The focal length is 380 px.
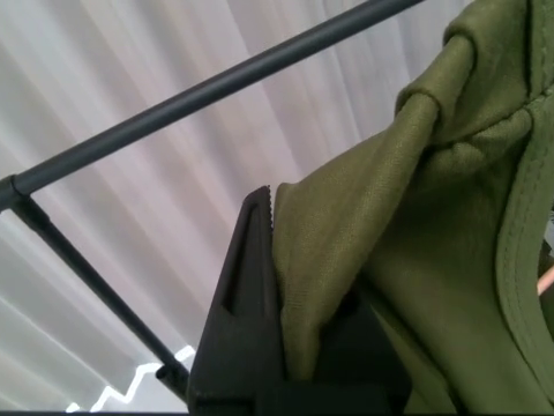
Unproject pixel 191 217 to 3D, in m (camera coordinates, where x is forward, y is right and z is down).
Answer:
(1.189, -0.277, 0.032)

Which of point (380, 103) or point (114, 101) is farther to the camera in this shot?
point (380, 103)

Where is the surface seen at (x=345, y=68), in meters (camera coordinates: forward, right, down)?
(1.060, 0.190, -0.388)

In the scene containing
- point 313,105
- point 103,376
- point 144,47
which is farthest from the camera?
point 103,376

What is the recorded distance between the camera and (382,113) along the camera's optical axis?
1.154 m

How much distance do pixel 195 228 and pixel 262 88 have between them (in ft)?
1.611

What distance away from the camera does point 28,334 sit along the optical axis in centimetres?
125.5

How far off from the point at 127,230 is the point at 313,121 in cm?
66.8

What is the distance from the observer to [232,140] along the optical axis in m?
1.089

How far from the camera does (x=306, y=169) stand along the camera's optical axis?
46.90 inches

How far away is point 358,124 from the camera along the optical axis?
1.155 metres

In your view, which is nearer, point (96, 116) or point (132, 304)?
point (96, 116)

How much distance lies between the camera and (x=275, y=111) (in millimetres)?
1076

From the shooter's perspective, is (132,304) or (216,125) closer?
(216,125)

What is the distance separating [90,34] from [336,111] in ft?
2.240

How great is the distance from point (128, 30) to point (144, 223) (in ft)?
1.860

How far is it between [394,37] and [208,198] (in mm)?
701

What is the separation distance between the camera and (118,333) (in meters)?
1.383

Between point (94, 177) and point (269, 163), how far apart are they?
521 mm

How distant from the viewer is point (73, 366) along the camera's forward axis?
4.544 feet

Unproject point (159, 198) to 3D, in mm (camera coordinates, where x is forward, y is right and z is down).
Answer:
(1126, -360, -30)

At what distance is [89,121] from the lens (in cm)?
94.7

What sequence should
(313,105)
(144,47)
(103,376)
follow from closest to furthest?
(144,47) < (313,105) < (103,376)
